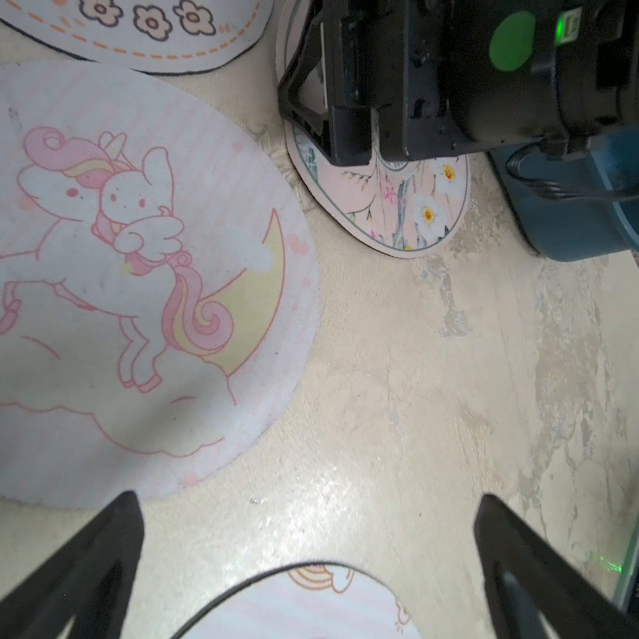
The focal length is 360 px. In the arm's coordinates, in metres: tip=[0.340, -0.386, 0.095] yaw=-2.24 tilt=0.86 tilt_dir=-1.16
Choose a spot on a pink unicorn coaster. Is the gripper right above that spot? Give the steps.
Pink unicorn coaster: at (73, 291)
Going straight down, the gripper lands at: (238, 473)
Gap right in the image: about -0.071 m
Gap up in the image: about 0.067 m
Image right, in the arm's axes = (cos(yaw), sin(yaw)) = (cos(-2.24), sin(-2.24)) = (-0.620, -0.784)
Image up, in the arm's axes = (-sin(yaw), cos(yaw)) = (0.784, -0.620)
Move = gap right * image right + gap up * image up = -0.071 * (-0.620, -0.784) + 0.067 * (0.784, -0.620) = (0.097, 0.014) m
New position = tip + move = (0.340, -0.386) + (0.097, 0.014) = (0.437, -0.372) m
Distance to move = sqrt(0.097^2 + 0.014^2) = 0.098 m
Lined up (within 0.02 m)? 0.098 >= 0.02, so no
